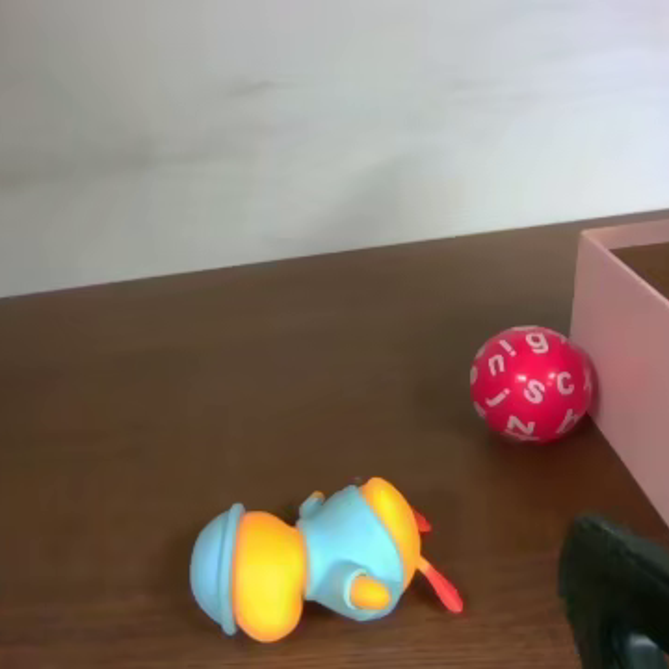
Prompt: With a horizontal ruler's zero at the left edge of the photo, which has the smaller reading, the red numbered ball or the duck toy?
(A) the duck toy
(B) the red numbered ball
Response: (A)

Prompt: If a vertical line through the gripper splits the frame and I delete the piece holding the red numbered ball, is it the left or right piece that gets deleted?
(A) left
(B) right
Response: (B)

